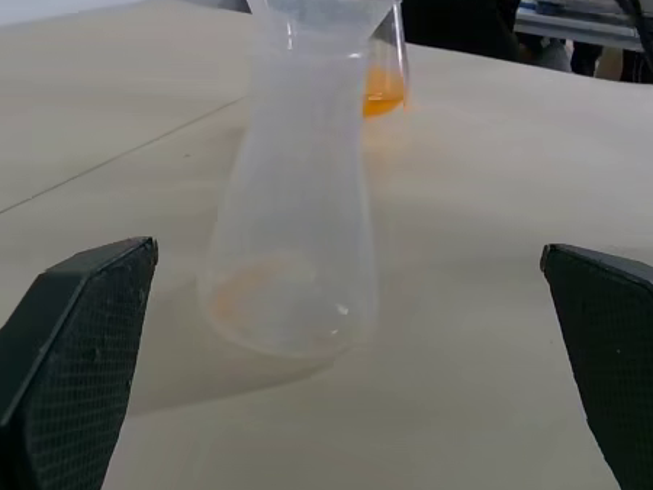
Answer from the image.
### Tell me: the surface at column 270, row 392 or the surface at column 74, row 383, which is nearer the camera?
surface at column 74, row 383

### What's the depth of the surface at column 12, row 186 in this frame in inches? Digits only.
12.5

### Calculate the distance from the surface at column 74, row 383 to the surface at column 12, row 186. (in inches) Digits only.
11.7

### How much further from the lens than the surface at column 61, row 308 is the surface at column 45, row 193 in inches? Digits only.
9.8

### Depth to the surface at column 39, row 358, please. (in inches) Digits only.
2.4

